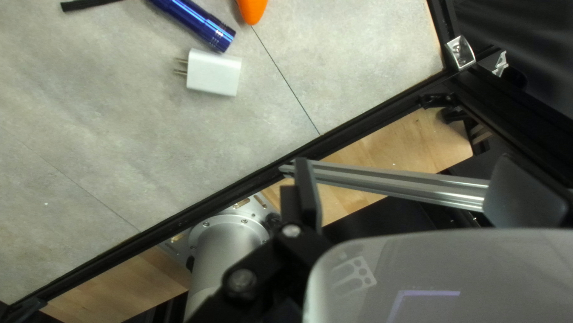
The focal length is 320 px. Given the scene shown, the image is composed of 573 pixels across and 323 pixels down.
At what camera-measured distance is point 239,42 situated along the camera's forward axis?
33.5 centimetres

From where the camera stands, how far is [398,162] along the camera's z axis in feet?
1.445

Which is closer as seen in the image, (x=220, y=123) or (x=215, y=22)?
(x=215, y=22)

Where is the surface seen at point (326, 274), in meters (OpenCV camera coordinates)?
(0.010, 0.026, 0.075)

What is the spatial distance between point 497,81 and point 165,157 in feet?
1.243

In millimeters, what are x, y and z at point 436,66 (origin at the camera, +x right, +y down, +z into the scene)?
(172, -110, 365)

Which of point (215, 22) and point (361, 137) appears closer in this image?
point (215, 22)

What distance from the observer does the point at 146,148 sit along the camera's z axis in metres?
0.398

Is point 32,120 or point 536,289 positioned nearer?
point 536,289

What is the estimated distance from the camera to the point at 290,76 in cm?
35.9

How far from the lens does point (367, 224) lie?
0.566 m

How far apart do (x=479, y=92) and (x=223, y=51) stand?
25.7cm

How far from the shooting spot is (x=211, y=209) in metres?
0.462

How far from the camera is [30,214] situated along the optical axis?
44.2 cm

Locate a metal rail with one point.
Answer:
(405, 185)

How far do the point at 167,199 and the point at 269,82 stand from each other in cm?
21.9

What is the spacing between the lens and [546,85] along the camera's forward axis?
14.04 inches

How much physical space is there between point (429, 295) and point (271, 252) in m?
0.051
